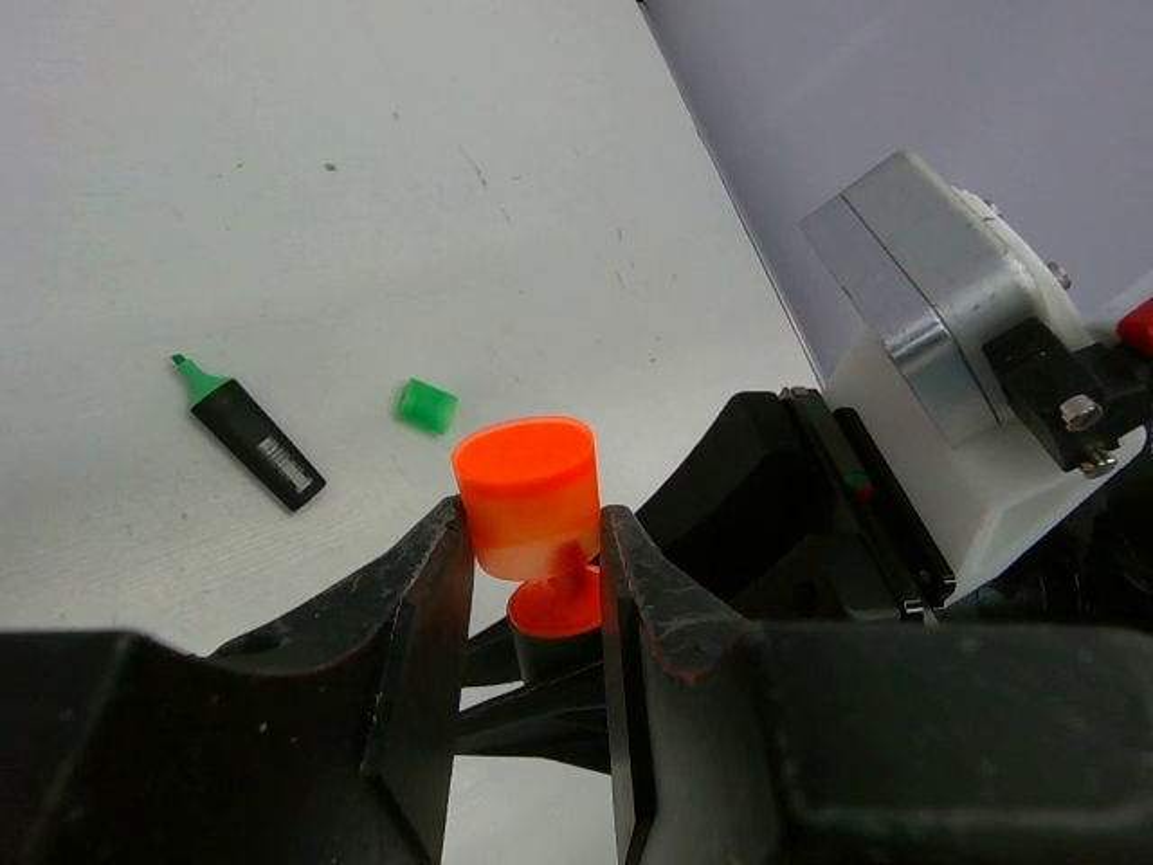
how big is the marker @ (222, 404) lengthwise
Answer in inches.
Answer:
Probably 3.9 inches.
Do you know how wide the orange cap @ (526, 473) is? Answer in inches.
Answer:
Around 1.0 inches across.
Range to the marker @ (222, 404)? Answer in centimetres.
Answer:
Roughly 35.8 centimetres.
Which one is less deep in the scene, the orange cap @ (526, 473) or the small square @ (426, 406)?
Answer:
The orange cap, by the look of it.
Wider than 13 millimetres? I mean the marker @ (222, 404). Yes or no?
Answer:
yes
